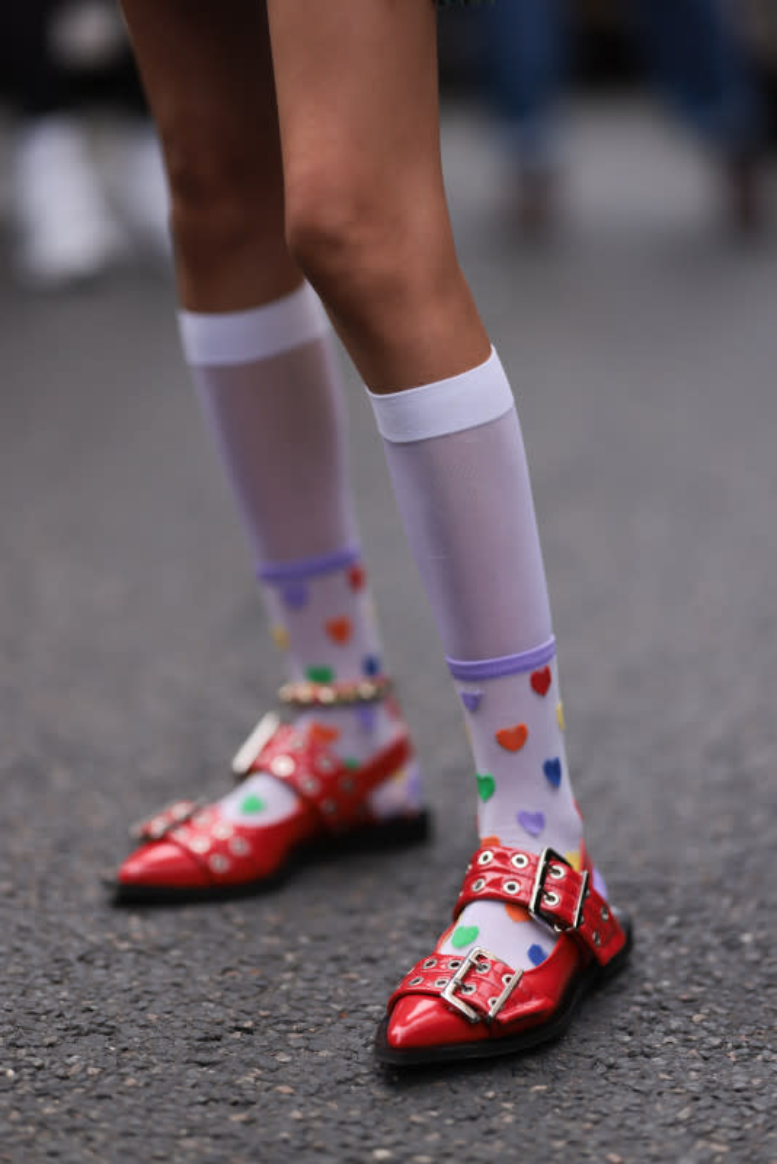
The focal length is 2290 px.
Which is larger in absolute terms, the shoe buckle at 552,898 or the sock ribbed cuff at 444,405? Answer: sock ribbed cuff
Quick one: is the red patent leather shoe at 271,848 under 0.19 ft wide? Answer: No.
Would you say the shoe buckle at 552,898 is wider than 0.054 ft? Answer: Yes.
